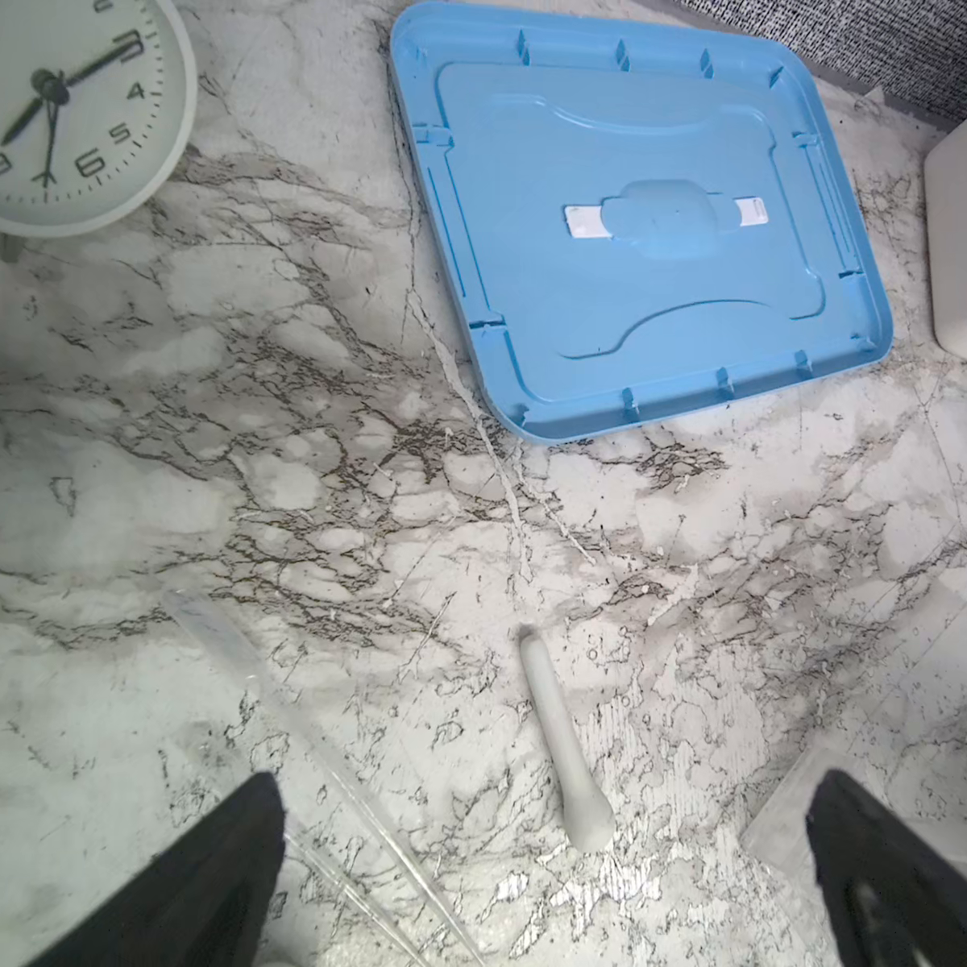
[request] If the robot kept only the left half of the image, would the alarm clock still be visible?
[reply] Yes.
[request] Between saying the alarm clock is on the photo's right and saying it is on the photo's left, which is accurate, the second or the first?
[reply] The second.
